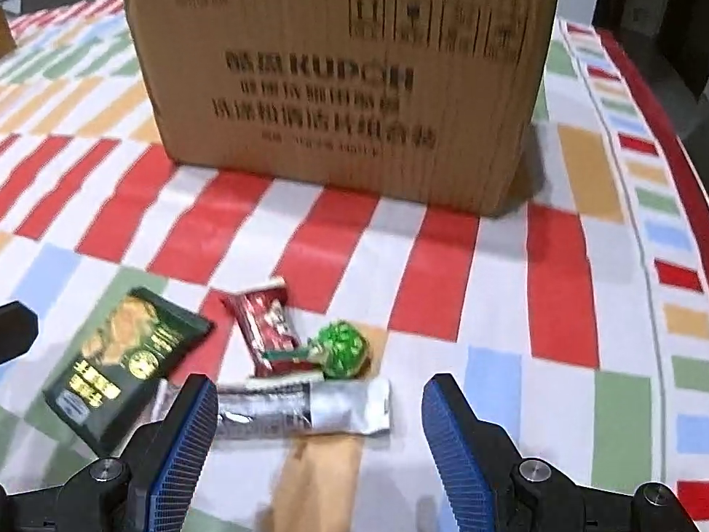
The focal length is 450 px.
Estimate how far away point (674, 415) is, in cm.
17.0
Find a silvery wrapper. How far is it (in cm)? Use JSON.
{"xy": [286, 405], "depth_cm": 18.0}
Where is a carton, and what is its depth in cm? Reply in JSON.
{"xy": [367, 54], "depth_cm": 19.8}
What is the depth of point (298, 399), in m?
0.181
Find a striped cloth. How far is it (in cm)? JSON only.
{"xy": [586, 317], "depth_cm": 21.2}
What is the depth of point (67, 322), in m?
0.227
